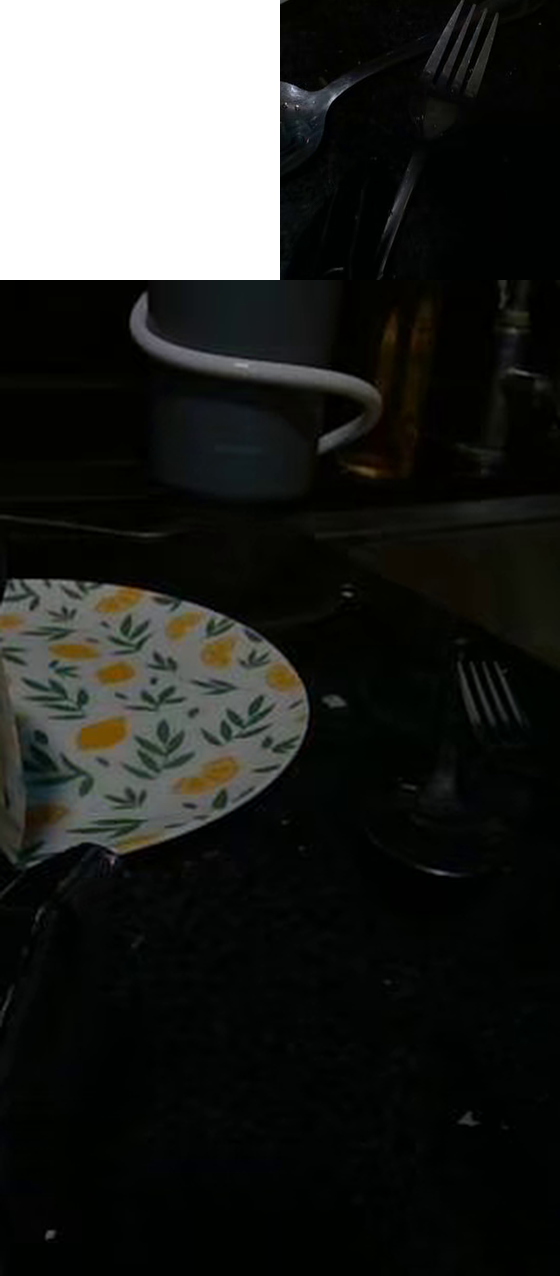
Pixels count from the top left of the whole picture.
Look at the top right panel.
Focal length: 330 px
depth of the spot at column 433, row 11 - 0.148m
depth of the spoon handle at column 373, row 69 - 0.129m
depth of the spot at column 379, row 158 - 0.114m
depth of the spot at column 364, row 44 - 0.135m
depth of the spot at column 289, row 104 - 0.118m
